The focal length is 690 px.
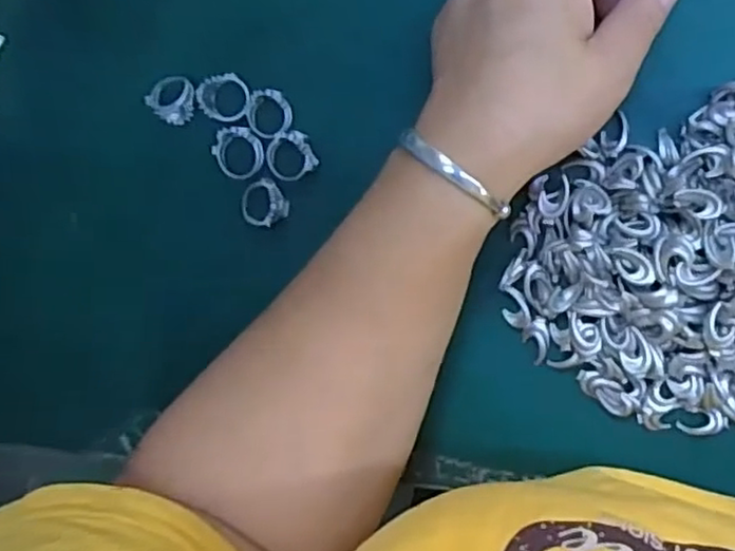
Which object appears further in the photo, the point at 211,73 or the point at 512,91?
the point at 211,73

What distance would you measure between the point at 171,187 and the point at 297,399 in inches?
5.58

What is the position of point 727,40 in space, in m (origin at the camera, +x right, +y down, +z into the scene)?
(0.156, -0.103, 0.271)

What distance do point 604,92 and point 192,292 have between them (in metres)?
0.23

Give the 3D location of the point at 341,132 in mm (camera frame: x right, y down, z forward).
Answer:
(-10, -67, 319)

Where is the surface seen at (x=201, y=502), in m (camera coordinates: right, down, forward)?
(-0.056, 0.080, 0.267)

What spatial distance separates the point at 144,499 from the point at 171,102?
0.17 meters

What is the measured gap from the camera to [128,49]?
35.0 cm

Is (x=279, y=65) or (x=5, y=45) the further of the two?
(x=5, y=45)

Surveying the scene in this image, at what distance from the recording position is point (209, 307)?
1.219ft

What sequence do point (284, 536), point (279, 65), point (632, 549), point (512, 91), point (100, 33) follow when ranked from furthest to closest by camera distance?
point (100, 33) > point (279, 65) > point (284, 536) > point (512, 91) > point (632, 549)

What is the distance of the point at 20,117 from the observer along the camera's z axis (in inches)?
14.62

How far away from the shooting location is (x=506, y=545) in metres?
0.20

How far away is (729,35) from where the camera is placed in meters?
0.27

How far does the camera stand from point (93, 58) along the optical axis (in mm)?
357

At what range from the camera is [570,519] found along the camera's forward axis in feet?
0.69

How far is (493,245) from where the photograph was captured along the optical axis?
300mm

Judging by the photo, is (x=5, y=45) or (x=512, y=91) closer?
(x=512, y=91)

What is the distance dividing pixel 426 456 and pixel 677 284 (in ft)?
0.44

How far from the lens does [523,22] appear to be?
0.22 metres

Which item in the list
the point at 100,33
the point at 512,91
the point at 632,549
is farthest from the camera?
the point at 100,33

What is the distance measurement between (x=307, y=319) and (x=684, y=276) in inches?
5.73
